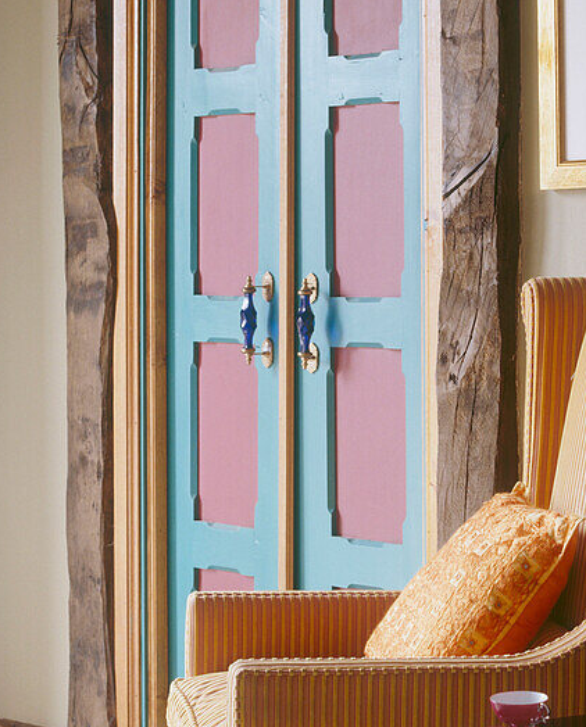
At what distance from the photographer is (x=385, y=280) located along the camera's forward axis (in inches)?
123

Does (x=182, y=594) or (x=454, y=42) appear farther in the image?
(x=182, y=594)

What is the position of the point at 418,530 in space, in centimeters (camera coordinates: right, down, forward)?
(25, 33, 306)

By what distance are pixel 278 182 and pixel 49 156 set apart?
2.15 ft

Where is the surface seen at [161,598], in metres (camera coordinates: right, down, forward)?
(-0.29, 0.52, 3.49)

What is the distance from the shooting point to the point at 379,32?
3098mm

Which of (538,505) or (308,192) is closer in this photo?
(538,505)

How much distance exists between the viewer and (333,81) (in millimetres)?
3165

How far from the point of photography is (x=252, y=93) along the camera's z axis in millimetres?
3312

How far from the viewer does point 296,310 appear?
3.25m

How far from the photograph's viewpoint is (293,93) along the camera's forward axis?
323cm

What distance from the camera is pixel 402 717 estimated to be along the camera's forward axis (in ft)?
6.28

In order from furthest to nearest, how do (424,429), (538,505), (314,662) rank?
1. (424,429)
2. (538,505)
3. (314,662)

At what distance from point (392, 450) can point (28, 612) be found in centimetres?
111

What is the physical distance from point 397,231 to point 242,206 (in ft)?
1.39

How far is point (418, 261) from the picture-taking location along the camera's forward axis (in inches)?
119

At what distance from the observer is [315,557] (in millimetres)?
3245

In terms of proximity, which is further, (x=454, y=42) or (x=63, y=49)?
(x=63, y=49)

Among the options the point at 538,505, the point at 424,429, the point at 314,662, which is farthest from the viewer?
the point at 424,429

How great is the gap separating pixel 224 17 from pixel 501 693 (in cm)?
193

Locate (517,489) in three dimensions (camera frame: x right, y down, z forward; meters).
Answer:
(0.36, 0.20, 2.48)

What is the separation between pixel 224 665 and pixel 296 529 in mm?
809

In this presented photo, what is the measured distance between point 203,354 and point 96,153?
0.51 m
